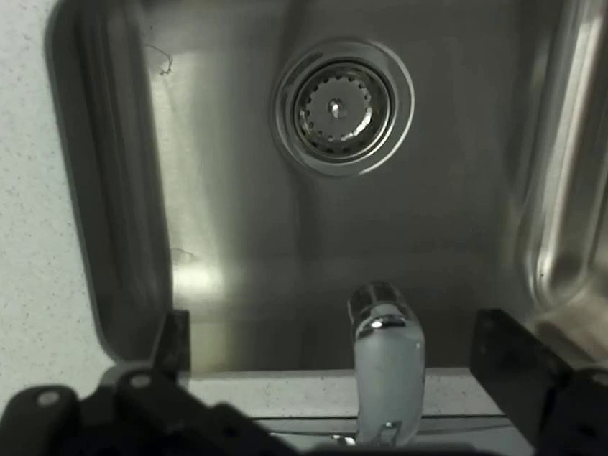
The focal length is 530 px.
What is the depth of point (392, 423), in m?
0.221
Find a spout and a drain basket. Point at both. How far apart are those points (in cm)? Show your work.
Spout: at (389, 358), depth ≈ 19.0 cm
Drain basket: at (339, 108), depth ≈ 45.7 cm
Offset in the image plane ≈ 17.2 cm
Depth offset = 45.7 − 19.0 = 26.7 cm
Distance = √(offset in the image plane² + depth offset²) = √(17.2² + 26.7²) = 31.8 cm
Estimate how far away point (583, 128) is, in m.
0.440
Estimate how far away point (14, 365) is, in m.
0.390
